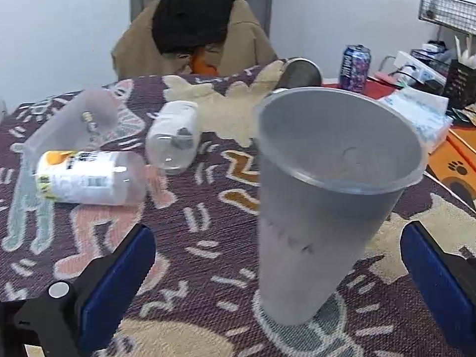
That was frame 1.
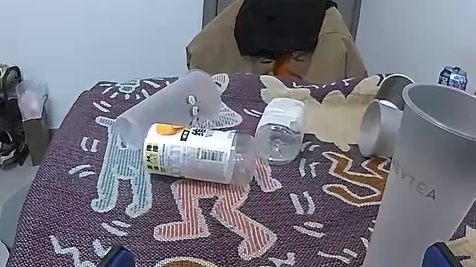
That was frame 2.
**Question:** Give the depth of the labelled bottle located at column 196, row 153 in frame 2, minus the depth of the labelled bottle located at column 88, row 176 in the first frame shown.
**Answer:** 4.5 inches

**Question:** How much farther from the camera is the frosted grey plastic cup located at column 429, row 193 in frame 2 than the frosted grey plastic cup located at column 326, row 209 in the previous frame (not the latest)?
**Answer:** 4.0 inches

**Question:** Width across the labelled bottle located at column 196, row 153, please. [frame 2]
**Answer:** 2.4 inches

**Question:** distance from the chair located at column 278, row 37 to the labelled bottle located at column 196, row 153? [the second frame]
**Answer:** 32.3 inches

